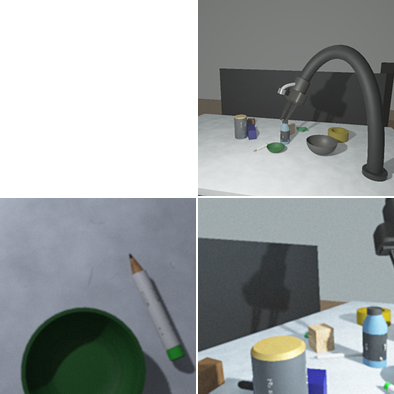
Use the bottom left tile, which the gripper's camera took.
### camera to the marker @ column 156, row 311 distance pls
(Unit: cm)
26.8

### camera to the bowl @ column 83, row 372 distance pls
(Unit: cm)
25.9

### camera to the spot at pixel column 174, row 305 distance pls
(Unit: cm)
28.4

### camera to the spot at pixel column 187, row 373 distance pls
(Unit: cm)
26.9

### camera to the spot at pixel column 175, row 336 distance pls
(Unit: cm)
26.5

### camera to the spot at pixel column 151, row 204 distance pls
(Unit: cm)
30.8

